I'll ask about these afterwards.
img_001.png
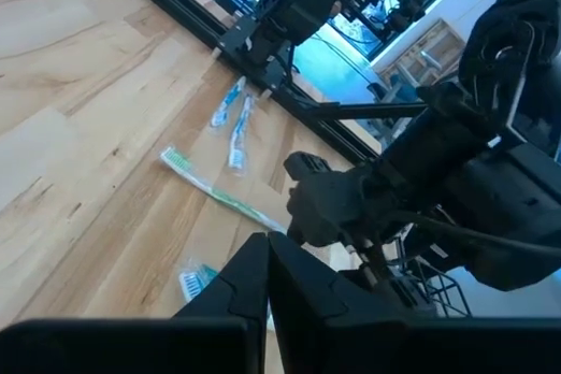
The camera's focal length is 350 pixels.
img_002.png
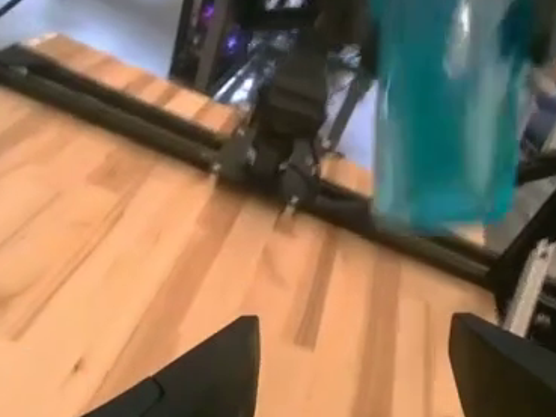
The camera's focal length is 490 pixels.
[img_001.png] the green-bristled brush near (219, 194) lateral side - left
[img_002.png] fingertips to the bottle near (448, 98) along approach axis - 14 mm
